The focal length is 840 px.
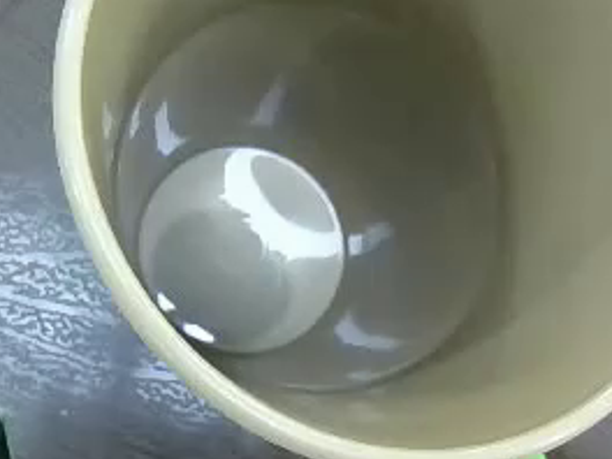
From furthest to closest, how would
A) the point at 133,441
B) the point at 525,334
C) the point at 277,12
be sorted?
the point at 133,441, the point at 277,12, the point at 525,334

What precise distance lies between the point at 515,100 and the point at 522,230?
2.4cm

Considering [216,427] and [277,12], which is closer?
[277,12]

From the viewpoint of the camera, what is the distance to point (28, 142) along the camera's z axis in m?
0.241

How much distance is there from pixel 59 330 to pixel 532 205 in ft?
0.479

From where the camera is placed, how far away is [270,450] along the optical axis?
246mm

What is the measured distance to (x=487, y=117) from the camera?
0.523 feet

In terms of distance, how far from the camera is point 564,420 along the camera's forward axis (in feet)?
0.313

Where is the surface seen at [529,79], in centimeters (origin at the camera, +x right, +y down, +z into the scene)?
(4.0, -2.6, 14.4)

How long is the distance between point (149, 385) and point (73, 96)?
16.6 cm

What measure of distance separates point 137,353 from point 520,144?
0.445 feet

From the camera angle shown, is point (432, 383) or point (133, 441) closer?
point (432, 383)

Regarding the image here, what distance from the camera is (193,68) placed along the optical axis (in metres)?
0.165

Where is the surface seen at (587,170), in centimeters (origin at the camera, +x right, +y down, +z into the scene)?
(4.7, -0.9, 13.4)

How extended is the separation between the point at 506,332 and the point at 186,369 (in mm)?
72

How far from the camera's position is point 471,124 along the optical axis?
0.165m

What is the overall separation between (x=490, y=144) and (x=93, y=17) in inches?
3.68

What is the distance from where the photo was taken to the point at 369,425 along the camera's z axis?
0.353 feet

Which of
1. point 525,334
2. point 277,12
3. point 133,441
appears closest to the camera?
point 525,334

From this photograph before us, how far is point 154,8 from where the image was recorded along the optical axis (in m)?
0.125

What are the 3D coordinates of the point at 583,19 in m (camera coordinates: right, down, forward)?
(0.044, -0.032, 0.124)

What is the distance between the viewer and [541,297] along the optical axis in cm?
13.7
